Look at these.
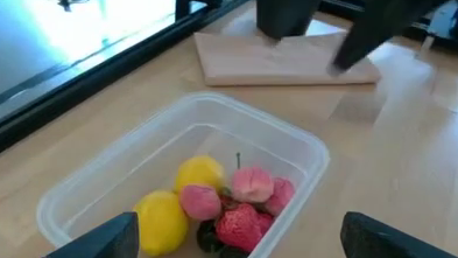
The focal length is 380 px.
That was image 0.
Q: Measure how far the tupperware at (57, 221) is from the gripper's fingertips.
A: 14.3 centimetres
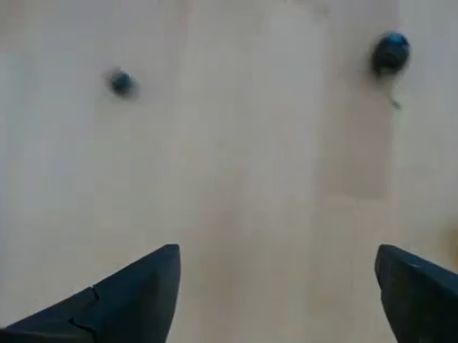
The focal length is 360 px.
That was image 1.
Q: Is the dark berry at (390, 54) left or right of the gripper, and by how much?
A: right by 8.3 centimetres
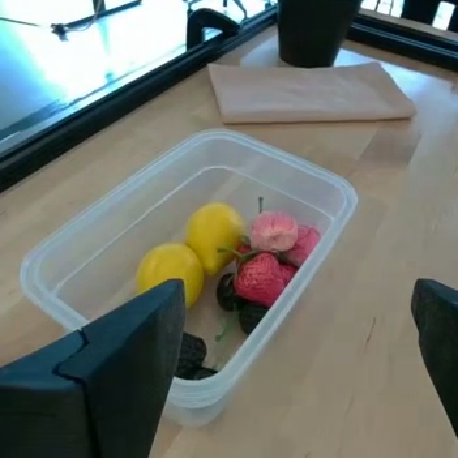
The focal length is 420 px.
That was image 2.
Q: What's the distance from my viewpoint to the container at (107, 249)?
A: 24.3 centimetres
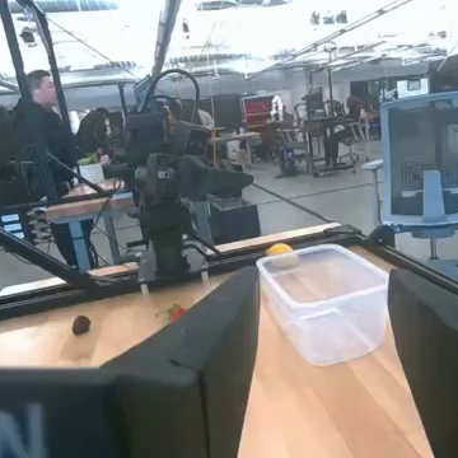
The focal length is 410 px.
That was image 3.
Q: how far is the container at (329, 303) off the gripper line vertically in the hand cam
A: down by 17.2 centimetres
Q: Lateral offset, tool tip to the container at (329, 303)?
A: right by 3.8 centimetres
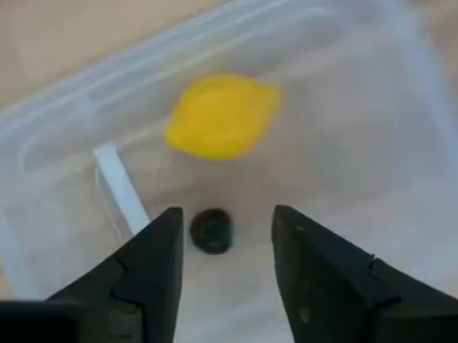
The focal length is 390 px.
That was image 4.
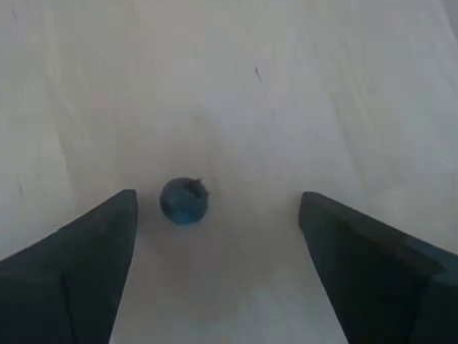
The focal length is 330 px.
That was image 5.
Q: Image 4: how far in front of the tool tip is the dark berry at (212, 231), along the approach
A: 9.5 centimetres
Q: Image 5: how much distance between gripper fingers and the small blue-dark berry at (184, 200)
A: 1.5 centimetres
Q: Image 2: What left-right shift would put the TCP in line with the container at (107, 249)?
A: left by 9.5 centimetres
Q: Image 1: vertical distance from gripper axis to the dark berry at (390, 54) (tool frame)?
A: up by 6.6 centimetres
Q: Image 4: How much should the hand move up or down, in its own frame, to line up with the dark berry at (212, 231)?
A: down by 5.8 centimetres
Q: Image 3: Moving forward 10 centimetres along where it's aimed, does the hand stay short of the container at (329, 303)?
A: yep
